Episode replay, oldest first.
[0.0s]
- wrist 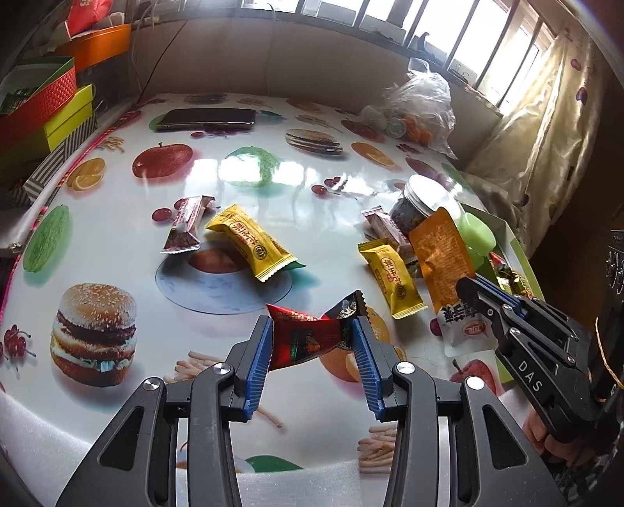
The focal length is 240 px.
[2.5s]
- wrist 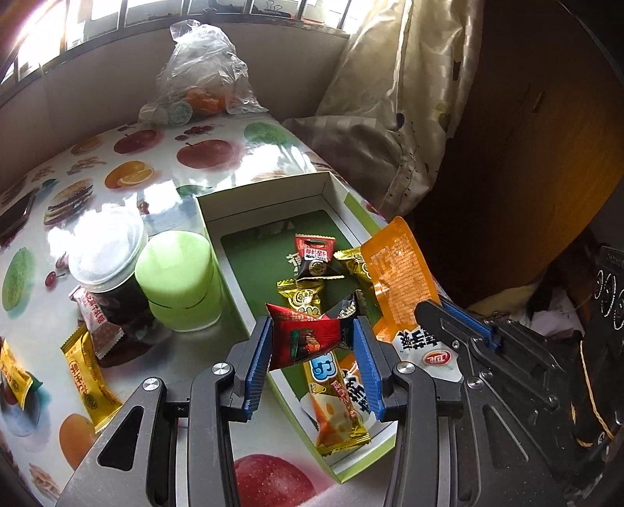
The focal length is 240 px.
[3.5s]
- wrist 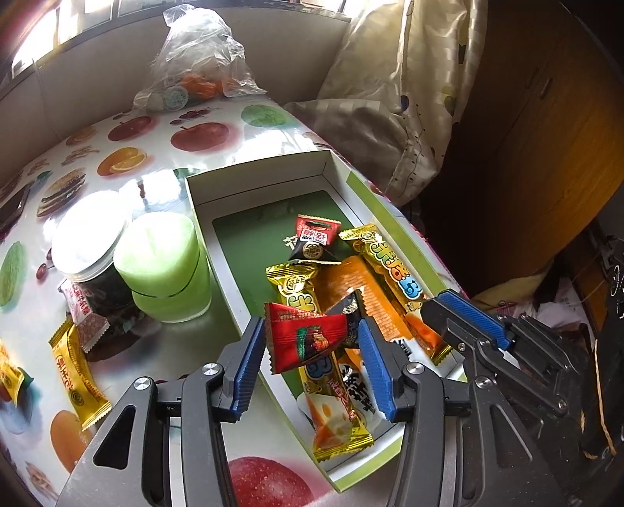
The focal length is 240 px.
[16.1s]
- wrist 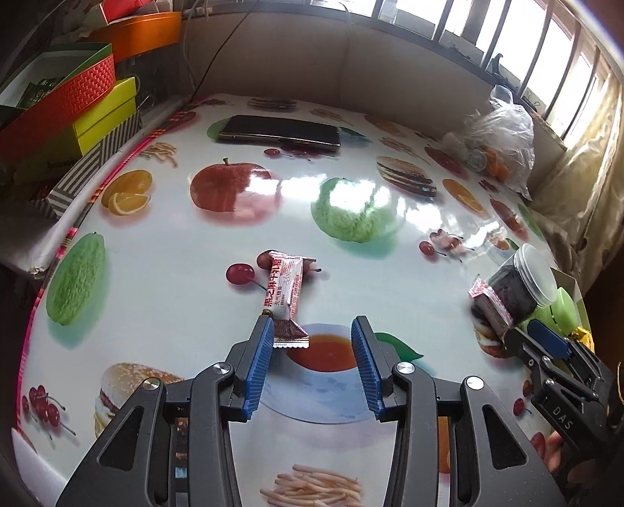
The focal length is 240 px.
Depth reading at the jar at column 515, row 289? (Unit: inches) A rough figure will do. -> 7 inches
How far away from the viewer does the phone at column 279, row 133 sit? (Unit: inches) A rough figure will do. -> 11 inches
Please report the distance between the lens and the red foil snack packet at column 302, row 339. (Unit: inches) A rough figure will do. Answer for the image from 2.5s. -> 5 inches
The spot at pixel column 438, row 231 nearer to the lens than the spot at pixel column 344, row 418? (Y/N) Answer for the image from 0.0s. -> N
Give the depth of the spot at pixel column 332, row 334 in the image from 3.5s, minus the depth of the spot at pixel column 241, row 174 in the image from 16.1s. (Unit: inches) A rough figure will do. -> -5 inches
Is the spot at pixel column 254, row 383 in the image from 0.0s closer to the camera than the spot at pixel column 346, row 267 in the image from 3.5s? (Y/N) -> Y
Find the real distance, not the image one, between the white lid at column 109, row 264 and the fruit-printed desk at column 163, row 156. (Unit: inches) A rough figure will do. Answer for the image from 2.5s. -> 9 inches
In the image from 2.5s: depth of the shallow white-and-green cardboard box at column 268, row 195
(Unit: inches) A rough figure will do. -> 9 inches
